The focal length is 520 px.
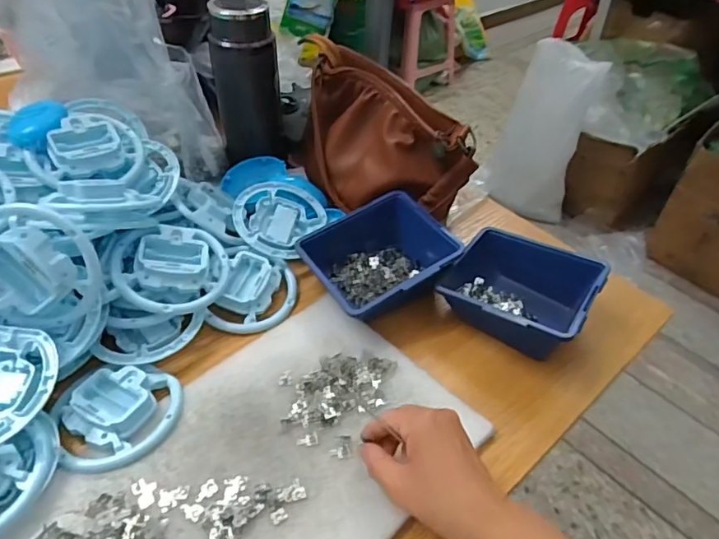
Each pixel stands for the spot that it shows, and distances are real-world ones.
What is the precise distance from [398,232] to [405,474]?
29.7 cm

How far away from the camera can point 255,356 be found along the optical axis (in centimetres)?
48.4

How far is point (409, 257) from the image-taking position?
1.891 feet

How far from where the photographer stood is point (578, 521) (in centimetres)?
105.4

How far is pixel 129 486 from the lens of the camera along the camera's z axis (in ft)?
1.313

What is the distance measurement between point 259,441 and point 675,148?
139.8cm

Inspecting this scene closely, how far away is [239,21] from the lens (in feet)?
1.805

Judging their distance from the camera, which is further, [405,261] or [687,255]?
[687,255]

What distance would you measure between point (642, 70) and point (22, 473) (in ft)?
5.959

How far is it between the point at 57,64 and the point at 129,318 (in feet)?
1.079

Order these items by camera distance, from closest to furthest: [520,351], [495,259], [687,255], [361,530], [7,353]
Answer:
[361,530]
[7,353]
[520,351]
[495,259]
[687,255]

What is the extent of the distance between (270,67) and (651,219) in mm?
1326

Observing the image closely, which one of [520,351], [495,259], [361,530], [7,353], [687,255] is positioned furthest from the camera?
[687,255]

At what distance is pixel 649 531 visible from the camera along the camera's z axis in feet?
3.418

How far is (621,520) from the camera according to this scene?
1.042 meters

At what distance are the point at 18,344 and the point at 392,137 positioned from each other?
392mm

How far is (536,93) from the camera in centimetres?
150.3

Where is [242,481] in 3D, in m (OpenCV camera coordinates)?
(-0.088, 0.160, 0.403)

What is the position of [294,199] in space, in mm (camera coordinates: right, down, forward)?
(-76, -82, 608)

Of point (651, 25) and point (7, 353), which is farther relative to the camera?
point (651, 25)

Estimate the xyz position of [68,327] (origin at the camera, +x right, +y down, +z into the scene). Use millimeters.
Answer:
(-241, 48, 446)

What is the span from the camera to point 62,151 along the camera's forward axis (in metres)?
0.508
